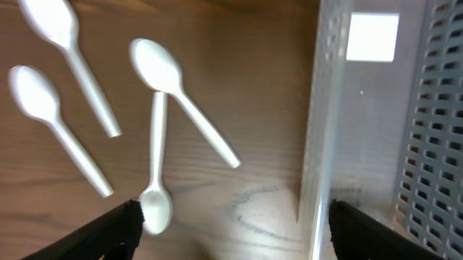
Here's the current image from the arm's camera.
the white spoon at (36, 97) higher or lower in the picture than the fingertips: higher
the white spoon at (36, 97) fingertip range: 27 centimeters
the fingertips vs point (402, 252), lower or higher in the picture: higher
